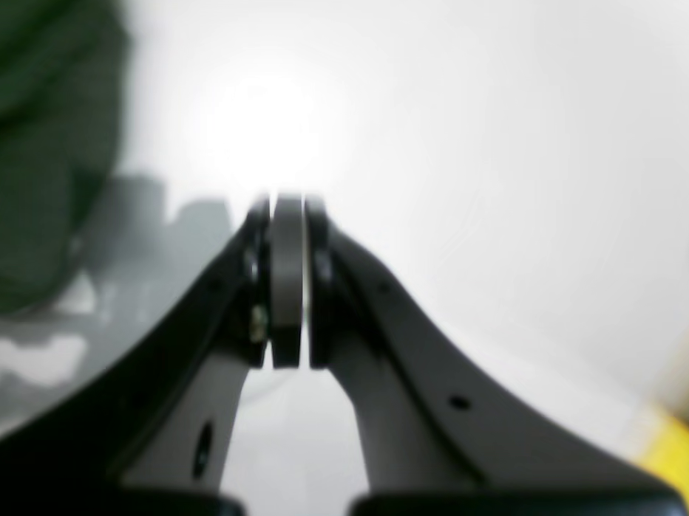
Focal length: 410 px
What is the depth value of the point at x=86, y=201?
approximately 7.9in

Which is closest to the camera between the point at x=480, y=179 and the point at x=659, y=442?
the point at x=480, y=179

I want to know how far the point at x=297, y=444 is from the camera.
approximately 11.1in

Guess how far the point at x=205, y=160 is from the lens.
approximately 8.7in

